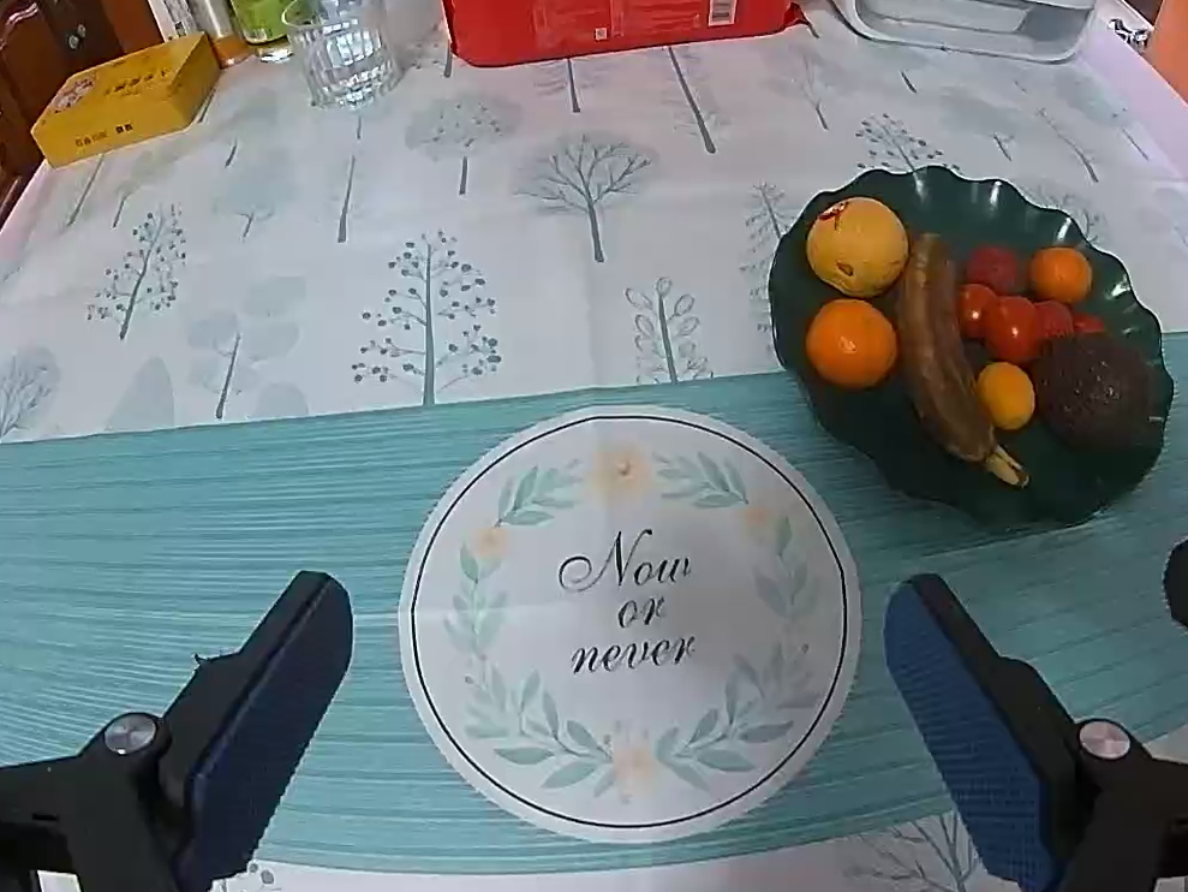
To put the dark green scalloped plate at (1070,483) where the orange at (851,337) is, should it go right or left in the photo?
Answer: left
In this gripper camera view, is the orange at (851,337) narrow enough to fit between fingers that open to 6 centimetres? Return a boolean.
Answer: true
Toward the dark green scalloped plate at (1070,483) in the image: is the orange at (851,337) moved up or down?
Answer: down
